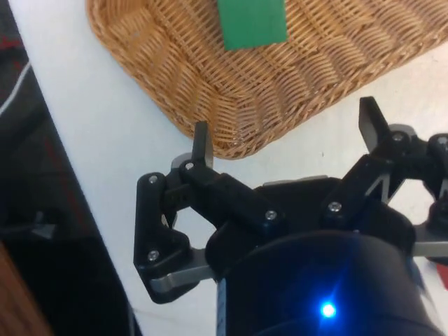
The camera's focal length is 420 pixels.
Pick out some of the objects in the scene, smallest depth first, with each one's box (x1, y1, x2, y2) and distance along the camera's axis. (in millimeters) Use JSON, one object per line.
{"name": "green block", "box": [218, 0, 287, 50], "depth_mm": 322}
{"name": "brown wicker basket", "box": [87, 0, 448, 158], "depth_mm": 390}

